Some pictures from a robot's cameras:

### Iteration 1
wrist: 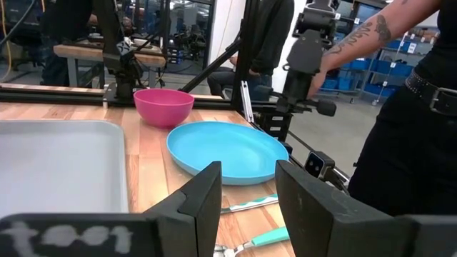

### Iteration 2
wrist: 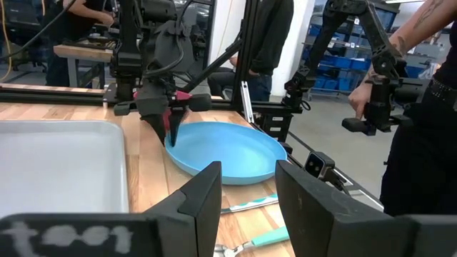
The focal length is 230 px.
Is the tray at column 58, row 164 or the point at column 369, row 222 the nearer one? From the camera's viewpoint, the closer of the tray at column 58, row 164 and the point at column 369, row 222 is the point at column 369, row 222.
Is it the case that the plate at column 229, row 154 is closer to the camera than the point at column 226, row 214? nope
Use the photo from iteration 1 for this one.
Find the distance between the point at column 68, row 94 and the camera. The distance from the camera to the point at column 68, row 94 is 0.690m.
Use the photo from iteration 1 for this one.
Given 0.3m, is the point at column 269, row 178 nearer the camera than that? nope
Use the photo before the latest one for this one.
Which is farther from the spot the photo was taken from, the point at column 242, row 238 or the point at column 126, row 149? Ranking the point at column 242, row 238 and the point at column 126, row 149 by depth, the farther comes out as the point at column 126, row 149.
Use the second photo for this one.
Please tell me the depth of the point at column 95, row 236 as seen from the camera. The range from the camera to the point at column 95, row 236 is 0.035m.
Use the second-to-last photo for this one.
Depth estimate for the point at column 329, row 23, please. The point at column 329, row 23 sits 0.458m from the camera.
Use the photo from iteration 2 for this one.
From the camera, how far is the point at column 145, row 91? The photo places the point at column 145, row 91 at a depth of 0.394m.
